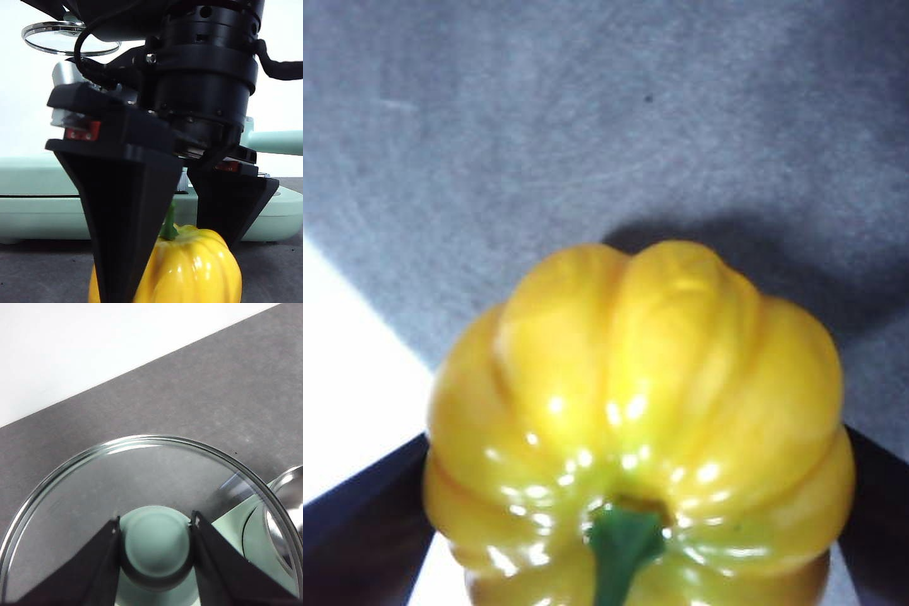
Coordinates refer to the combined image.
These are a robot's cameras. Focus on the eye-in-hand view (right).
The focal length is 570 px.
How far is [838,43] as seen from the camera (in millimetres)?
111

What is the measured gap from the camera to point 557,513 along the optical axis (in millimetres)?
82

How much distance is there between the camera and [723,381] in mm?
80

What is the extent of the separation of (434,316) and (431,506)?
0.064m

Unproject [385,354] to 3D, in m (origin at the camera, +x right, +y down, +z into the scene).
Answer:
(-0.058, 0.013, 0.153)

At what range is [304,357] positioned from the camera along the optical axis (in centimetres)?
15.9

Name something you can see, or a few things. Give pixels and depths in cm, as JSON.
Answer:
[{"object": "plain dark grey mat", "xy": [825, 139], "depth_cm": 11.6}]

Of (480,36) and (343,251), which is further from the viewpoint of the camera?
(343,251)

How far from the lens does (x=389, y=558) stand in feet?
0.322

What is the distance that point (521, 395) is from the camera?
0.271 ft

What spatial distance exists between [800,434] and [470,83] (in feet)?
0.332

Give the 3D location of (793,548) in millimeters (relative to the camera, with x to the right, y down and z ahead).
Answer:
(27, 35, 80)

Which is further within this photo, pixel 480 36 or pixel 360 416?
pixel 360 416

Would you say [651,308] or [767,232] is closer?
[651,308]

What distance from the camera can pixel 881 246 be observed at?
0.120 m

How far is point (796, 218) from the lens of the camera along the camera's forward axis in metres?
0.122

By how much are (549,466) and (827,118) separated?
0.288 feet

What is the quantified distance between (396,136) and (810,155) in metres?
0.093
